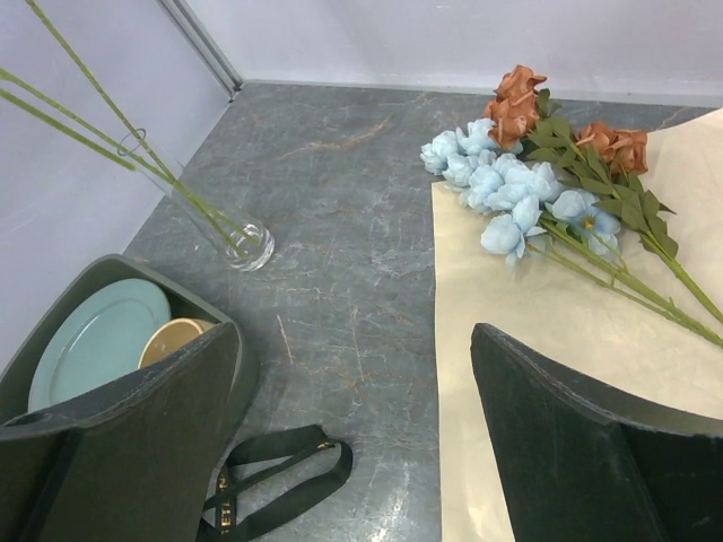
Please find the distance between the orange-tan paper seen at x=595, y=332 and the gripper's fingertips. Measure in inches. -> 12.4
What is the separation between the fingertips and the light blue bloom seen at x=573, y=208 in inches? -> 12.9
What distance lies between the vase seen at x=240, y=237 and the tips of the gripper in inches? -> 17.4
